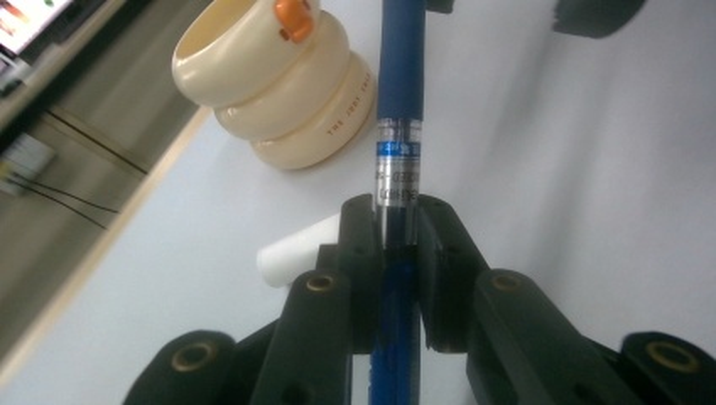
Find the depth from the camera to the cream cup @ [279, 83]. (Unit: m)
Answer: Roughly 0.205 meters.
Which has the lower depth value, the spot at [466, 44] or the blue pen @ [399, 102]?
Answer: The blue pen @ [399, 102], it seems.
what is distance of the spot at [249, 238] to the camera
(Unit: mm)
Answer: Close to 252 millimeters.
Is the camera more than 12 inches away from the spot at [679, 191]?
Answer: No
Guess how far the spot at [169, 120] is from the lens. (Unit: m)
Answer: Somewhere near 1.431 meters.
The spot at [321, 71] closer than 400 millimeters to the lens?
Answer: Yes
